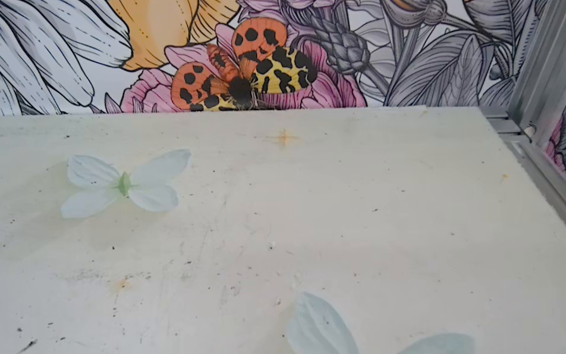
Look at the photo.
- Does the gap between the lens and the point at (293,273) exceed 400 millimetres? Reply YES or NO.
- NO
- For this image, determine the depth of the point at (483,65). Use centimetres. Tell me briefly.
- The point at (483,65) sits 45.7 centimetres from the camera.
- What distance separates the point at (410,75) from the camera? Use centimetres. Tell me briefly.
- The depth of the point at (410,75) is 46.1 centimetres.
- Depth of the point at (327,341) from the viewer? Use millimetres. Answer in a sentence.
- In this image, the depth of the point at (327,341) is roughly 215 millimetres.
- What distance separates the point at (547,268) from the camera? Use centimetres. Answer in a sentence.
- The camera sees the point at (547,268) at a depth of 25.6 centimetres.
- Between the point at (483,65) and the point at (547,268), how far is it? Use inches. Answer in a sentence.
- A straight line from the point at (547,268) to the point at (483,65) would be 10.3 inches long.
